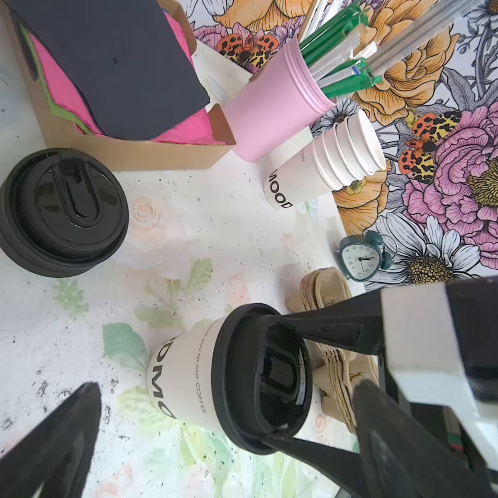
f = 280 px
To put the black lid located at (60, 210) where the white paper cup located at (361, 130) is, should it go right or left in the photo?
Right
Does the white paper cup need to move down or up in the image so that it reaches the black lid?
Down
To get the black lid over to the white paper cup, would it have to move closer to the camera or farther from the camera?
Farther
